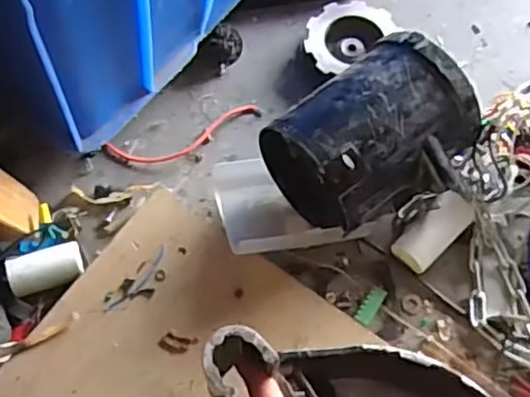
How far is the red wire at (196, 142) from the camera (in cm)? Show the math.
Edges: (108, 154), (261, 112)
True size ≈ 14.2 cm
Apparent size = √((261 - 108)² + (154 - 112)²) = 159 px
Focal length ≈ 650 px
Depth = focal length · true size / apparent size = 650 · 14.2 / 159 = 58.1 cm
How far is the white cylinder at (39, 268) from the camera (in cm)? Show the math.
Edges: (6, 280), (83, 259)
True size ≈ 6.4 cm
Apparent size = √((83 - 6)² + (280 - 259)²) = 80 px
Depth = focal length · true size / apparent size = 650 · 6.4 / 80 = 52.0 cm
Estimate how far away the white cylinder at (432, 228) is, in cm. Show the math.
Edges: (463, 198), (402, 262)
True size ≈ 7.3 cm
Apparent size = √((463 - 402)² + (262 - 198)²) = 88 px
Depth = focal length · true size / apparent size = 650 · 7.3 / 88 = 53.9 cm
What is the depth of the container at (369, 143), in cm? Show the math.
Edges: (291, 205), (465, 73)
True size ≈ 17.1 cm
Apparent size = √((465 - 291)² + (205 - 73)²) = 218 px
Depth = focal length · true size / apparent size = 650 · 17.1 / 218 = 51.0 cm
